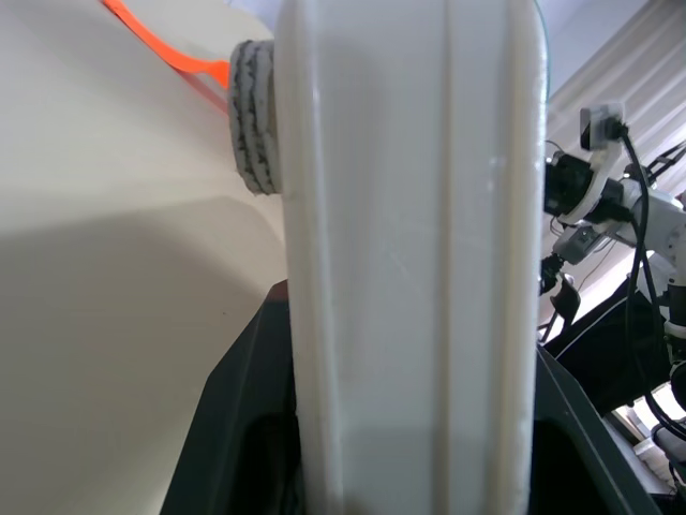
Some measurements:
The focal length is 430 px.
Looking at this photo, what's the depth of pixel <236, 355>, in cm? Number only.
6.9
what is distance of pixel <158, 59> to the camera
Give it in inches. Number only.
13.2
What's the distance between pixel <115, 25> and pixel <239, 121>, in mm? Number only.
347
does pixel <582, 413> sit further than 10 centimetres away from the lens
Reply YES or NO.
NO.
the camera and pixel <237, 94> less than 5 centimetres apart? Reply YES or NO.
NO.
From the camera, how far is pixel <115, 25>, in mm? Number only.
325
